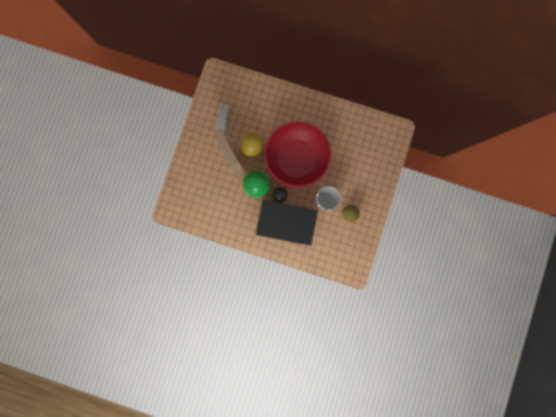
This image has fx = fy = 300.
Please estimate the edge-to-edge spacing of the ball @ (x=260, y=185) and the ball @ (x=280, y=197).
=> approximately 0.012 metres
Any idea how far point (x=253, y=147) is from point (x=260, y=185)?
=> approximately 0.094 metres
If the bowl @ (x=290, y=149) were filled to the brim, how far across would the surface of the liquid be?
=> approximately 0.151 metres
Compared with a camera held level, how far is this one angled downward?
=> approximately 87 degrees
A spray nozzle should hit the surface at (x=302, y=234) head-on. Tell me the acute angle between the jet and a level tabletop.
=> approximately 90 degrees
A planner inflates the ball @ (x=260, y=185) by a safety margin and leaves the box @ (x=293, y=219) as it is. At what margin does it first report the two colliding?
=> approximately 0.009 metres
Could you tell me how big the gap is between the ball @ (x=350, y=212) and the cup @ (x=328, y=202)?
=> approximately 0.023 metres
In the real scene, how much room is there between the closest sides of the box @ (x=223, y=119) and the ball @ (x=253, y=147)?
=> approximately 0.044 metres
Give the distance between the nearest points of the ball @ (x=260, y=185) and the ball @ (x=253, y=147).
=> approximately 0.037 metres
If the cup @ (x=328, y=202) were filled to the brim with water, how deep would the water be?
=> approximately 0.055 metres
